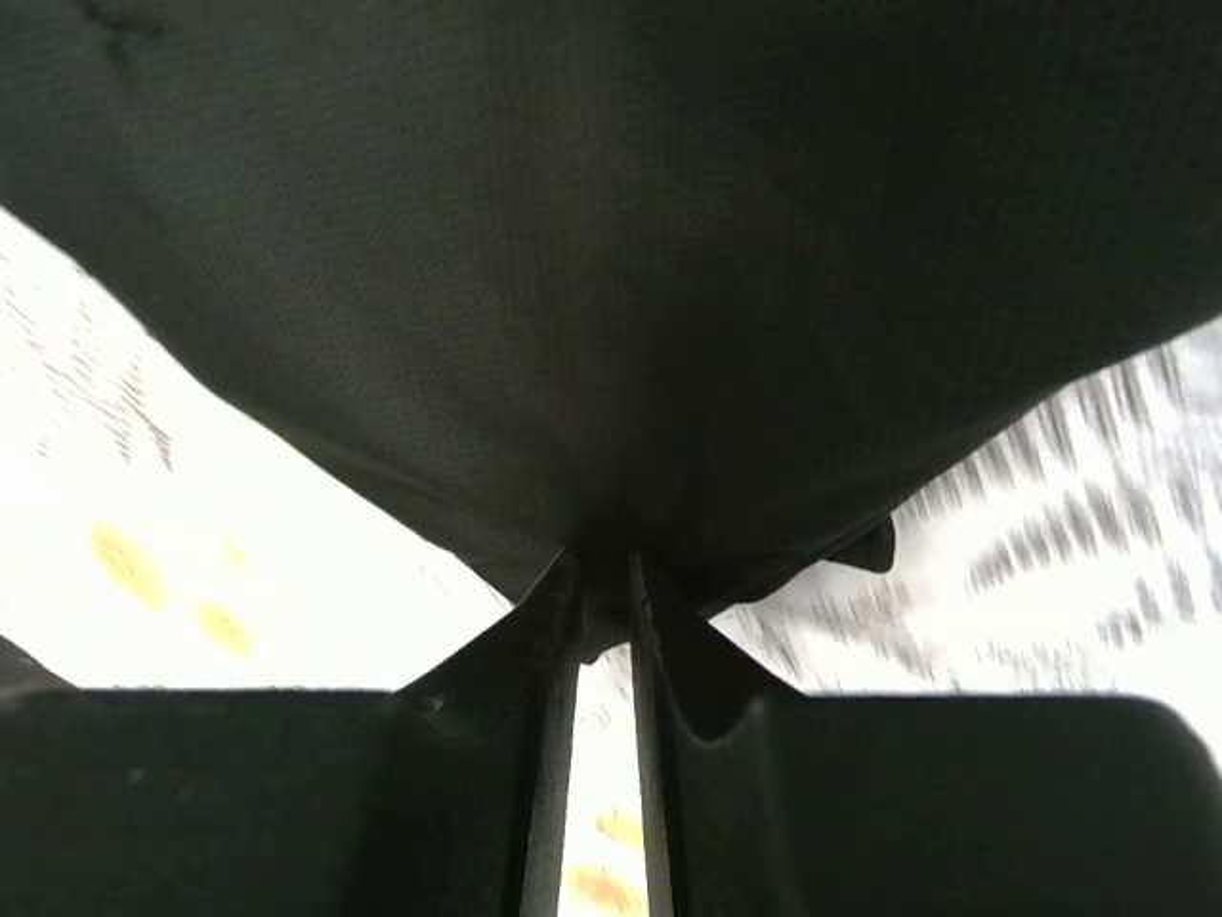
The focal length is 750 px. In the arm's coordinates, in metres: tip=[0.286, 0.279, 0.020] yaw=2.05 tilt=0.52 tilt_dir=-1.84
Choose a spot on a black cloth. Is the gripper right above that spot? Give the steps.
Black cloth: pixel (673, 277)
Spot straight below the gripper: (604, 563)
Gap right in the picture: about 0.013 m
Gap up in the picture: about 0.060 m
Picture right, in the arm's axes = (cos(yaw), sin(yaw)) = (cos(2.05), sin(2.05)) = (-0.461, 0.887)
Picture up, in the arm's axes = (-sin(yaw), cos(yaw)) = (-0.887, -0.461)
Move = gap right * picture right + gap up * picture up = 0.013 * (-0.461, 0.887) + 0.060 * (-0.887, -0.461) = (-0.059, -0.016) m
Goal = tip + move = (0.286, 0.279) + (-0.059, -0.016) = (0.227, 0.263) m
Length of the move = sqrt((-0.059)^2 + (-0.016)^2) = 0.061 m
Lined up (within 0.02 m)? 0.061 >= 0.02, so no
